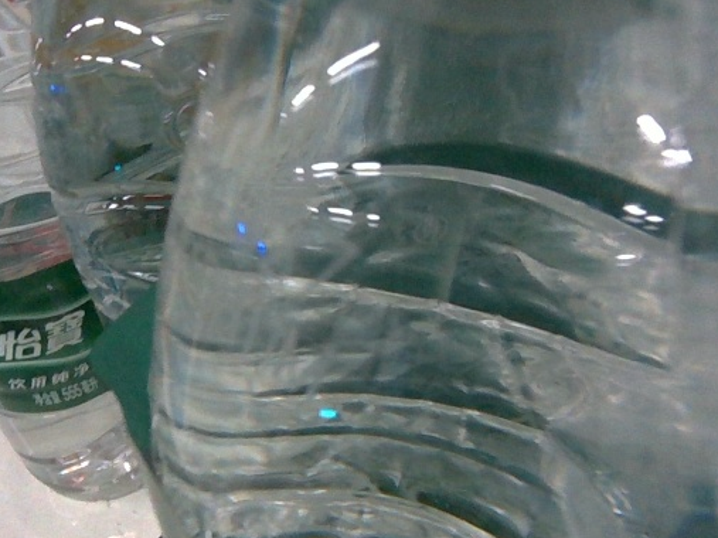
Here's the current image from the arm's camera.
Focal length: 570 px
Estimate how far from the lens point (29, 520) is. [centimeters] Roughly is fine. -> 21
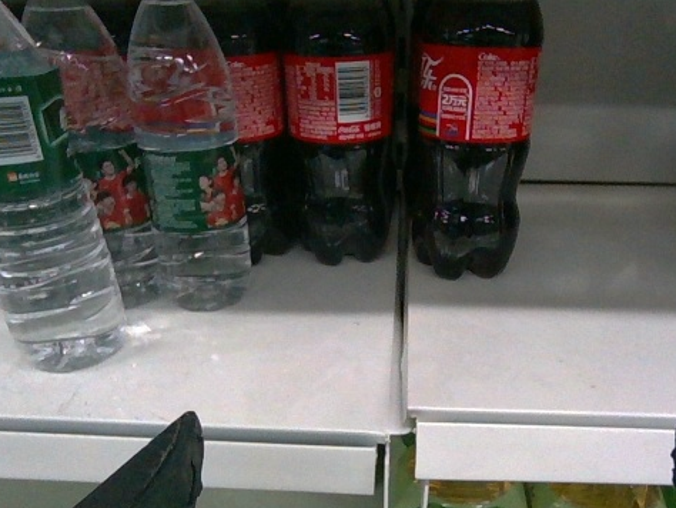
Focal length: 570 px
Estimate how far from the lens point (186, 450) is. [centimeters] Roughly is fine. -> 9
